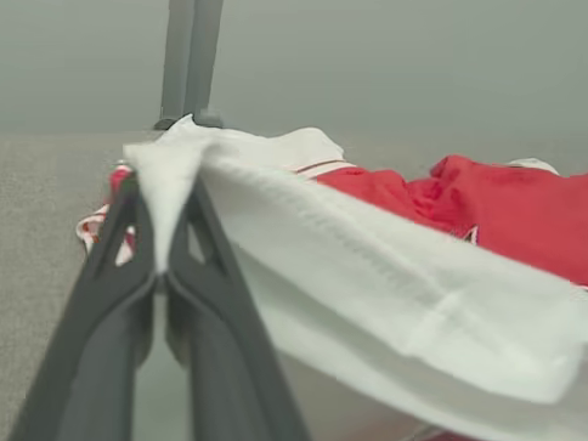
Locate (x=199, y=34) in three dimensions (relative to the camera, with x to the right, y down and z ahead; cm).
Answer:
(-11.0, -22.5, 70.5)

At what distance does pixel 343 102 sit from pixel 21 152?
1.872 feet

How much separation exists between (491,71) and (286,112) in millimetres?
308

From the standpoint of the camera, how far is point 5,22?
590 millimetres

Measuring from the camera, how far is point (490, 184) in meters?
0.387

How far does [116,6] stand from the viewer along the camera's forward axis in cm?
64.0

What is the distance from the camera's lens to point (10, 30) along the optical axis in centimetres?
59.9

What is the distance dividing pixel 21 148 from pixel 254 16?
1.441ft

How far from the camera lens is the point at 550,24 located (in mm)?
913

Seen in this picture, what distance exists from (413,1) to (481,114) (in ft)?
0.755

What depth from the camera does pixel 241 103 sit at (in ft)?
2.615

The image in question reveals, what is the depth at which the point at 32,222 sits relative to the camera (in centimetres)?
29.9

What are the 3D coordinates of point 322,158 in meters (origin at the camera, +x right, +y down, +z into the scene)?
(0.018, -0.042, 0.417)

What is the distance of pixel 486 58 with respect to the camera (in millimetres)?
908

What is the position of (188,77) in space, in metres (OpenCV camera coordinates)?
(-0.128, -0.179, 0.732)

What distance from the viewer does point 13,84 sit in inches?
25.13
